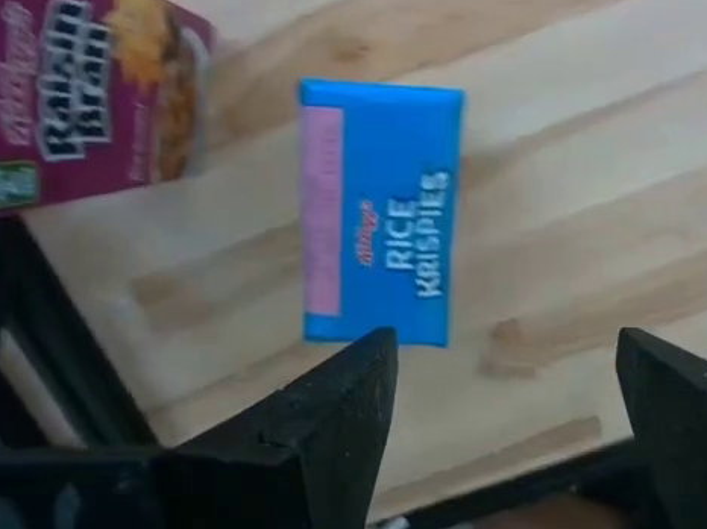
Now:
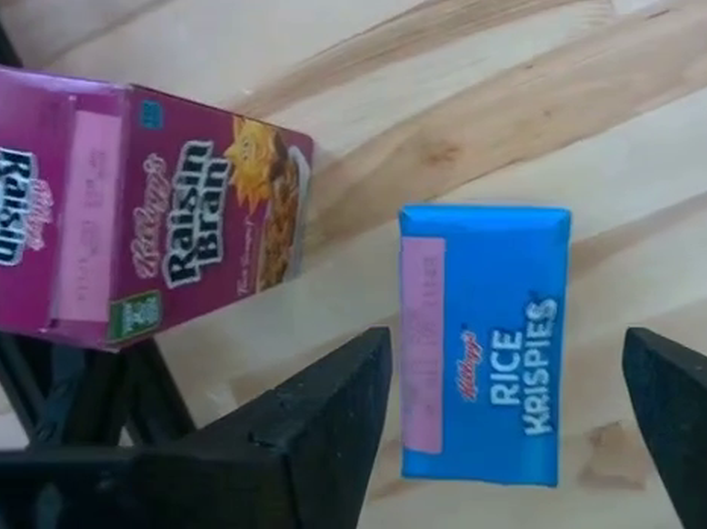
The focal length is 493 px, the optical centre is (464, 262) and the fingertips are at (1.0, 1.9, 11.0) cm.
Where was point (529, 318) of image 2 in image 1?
[423, 188]
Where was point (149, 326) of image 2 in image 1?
[26, 199]
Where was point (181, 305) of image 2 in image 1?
[63, 182]
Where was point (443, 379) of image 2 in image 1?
[342, 245]
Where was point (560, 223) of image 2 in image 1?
[454, 102]
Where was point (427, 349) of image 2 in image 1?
[326, 216]
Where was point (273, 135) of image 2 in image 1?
[164, 11]
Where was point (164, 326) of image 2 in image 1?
[44, 202]
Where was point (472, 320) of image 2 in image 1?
[369, 189]
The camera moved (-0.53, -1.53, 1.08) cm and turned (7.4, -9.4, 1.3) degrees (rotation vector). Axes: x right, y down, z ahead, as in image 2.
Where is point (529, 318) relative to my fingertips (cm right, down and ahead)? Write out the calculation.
In image 1: (423, 188)
Lens distortion: small
With the camera's turn undone = (423, 188) rotated by (-7.4, 9.4, -1.3) degrees = (503, 252)
Disparity in y = 252 - 318 = -66 px
Pixels from centre = 252 - 262 = -10 px
Depth = (focal length · move down - pixels from centre · move ahead) / disparity = (493 · (-1.53) - (-10) · 1.08) / (-66) = (-754.29 - (-10.8)) / (-66) = -743.49 / (-66) = 11.3 cm
Right of the camera = (x - centre x) · depth / focal length = (529 - 464) · 11.3 / 493 = 1.5 cm
Down from the camera = (y - centre y) · depth / focal length = (318 - 262) · 11.3 / 493 = 1.3 cm
Offset = (right, down, depth) - fingertips = (1.5, 1.3, 11.3) - (1.0, 1.9, 11.0) = (0.5, -0.6, 0.3) cm
Between the fingers? maybe
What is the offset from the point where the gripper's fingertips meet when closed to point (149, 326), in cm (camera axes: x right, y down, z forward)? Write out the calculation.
In image 1: (26, 199)
Lens distortion: small
With the camera's turn undone = (26, 199) rotated by (-7.4, 9.4, -1.3) degrees = (155, 275)
Disparity in y = 275 - 326 = -51 px
Pixels from centre = 275 - 262 = 13 px
Depth = (focal length · move down - pixels from centre · move ahead) / disparity = (493 · (-1.53) - 13 · 1.08) / (-51) = (-754.29 - 14.04) / (-51) = -768.33 / (-51) = 15.1 cm
Right of the camera = (x - centre x) · depth / focal length = (149 - 464) · 15.1 / 493 = -9.6 cm
Down from the camera = (y - centre y) · depth / focal length = (326 - 262) · 15.1 / 493 = 2.0 cm
Offset = (right, down, depth) - fingertips = (-9.6, 2.0, 15.1) - (1.0, 1.9, 11.0) = (-10.6, 0.1, 4.1) cm
Between the fingers? no
